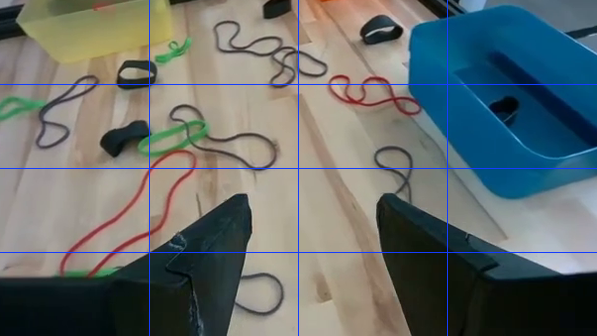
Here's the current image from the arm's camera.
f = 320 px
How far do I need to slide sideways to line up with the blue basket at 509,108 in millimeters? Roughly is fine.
203 millimetres right
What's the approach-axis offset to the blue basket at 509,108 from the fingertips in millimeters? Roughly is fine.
approximately 209 millimetres
